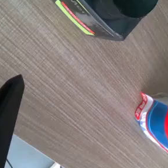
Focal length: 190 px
Euclidean the surface at (27, 58)–the surface at (119, 72): 0.128 m.
the surface at (45, 79) depth (from camera): 0.251 m.
range to the surface at (14, 48): 0.229 m.
